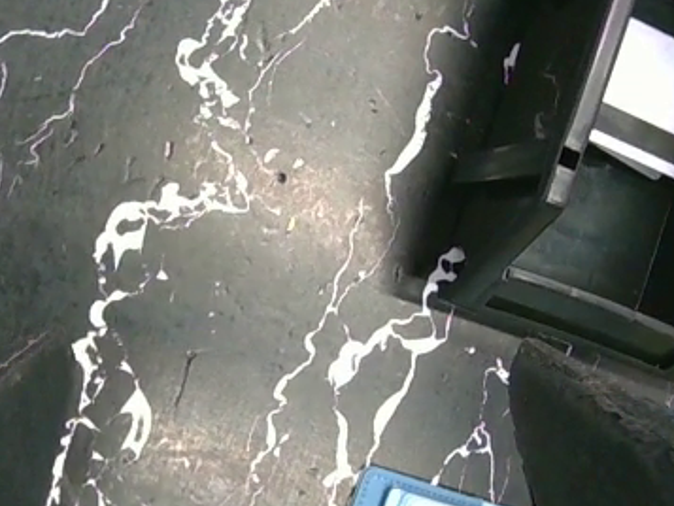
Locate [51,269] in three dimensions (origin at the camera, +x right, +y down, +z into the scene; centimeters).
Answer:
(-10.9, 0.6, 27.6)

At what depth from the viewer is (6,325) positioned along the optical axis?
0.27 meters

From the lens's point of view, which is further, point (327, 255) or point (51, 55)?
point (327, 255)

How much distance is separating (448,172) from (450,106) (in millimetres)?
28

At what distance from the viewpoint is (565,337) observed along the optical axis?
31.6cm

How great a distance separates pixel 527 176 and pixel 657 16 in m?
0.14

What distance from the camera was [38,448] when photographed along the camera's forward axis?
12.9cm

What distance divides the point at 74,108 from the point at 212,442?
0.14 metres

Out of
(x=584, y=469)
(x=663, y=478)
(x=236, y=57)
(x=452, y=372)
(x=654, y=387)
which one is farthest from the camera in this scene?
(x=654, y=387)

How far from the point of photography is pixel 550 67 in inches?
11.40

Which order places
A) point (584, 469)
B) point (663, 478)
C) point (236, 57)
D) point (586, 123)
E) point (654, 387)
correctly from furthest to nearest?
point (654, 387)
point (236, 57)
point (586, 123)
point (584, 469)
point (663, 478)

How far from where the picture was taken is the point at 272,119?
299 mm

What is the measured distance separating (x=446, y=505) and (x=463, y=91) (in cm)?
17.8

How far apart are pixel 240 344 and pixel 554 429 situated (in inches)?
7.46

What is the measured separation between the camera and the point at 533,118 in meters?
0.29

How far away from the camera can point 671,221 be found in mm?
351

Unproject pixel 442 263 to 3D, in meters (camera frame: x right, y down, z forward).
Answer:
(0.045, 0.005, 0.323)

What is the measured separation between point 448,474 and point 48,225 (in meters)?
0.20

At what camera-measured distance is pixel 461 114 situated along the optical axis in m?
0.32

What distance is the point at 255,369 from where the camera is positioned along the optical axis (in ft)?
0.98

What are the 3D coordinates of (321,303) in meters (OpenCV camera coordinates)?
(-0.007, 0.021, 0.308)

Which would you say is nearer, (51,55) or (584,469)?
(584,469)

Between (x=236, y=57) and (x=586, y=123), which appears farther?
(x=236, y=57)
